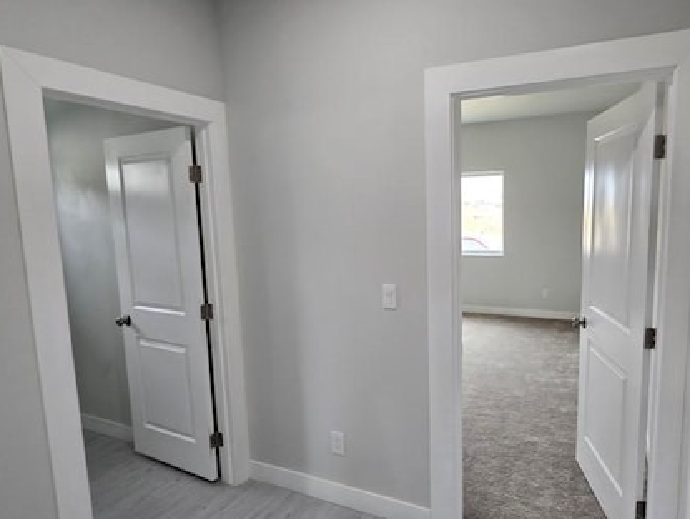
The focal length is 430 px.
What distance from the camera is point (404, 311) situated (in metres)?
2.00

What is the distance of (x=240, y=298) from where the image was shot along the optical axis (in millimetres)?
2555

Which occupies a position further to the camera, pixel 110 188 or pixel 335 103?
pixel 110 188

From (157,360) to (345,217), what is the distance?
5.00 feet

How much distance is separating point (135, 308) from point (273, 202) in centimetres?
118

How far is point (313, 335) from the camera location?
2313 millimetres

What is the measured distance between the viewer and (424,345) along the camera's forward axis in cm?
196

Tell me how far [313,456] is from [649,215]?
2048 millimetres

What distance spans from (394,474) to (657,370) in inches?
52.0

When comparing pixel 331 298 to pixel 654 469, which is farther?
pixel 331 298

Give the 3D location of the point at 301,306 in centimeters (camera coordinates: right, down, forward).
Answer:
(-20, 25, 233)

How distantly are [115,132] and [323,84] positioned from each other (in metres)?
1.56

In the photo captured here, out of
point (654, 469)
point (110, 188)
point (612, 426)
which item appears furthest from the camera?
point (110, 188)

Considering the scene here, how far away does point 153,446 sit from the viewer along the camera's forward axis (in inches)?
114

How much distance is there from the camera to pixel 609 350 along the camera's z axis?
6.15 feet

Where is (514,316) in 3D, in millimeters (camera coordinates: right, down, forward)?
(2455, 820, 5829)

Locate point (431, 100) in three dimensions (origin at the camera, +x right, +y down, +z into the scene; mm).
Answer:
(381, -676, 1787)

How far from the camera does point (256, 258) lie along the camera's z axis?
2.45m

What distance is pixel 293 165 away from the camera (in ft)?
7.35

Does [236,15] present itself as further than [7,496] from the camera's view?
Yes

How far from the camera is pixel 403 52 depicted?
185cm

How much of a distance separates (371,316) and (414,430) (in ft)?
1.91

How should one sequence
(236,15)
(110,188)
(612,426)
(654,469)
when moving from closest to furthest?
(654,469)
(612,426)
(236,15)
(110,188)
